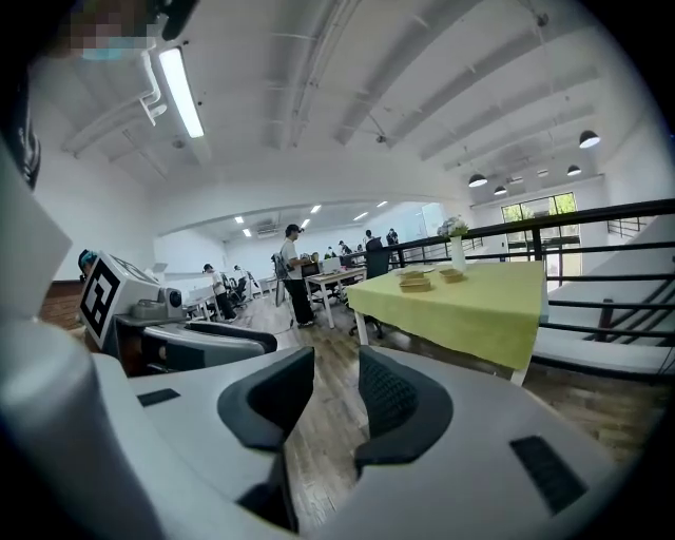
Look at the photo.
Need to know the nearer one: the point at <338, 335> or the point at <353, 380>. Should be the point at <353, 380>.
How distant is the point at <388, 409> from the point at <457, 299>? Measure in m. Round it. Looks like 0.67 m.
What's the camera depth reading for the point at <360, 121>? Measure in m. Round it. I'd estimate 2.35 m.
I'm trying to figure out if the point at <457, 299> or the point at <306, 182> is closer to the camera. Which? That's the point at <457, 299>.
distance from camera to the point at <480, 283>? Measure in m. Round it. Approximately 0.61 m.
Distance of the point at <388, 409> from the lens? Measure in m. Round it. 0.07 m from the camera.
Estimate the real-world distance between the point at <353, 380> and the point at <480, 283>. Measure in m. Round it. About 1.14 m.
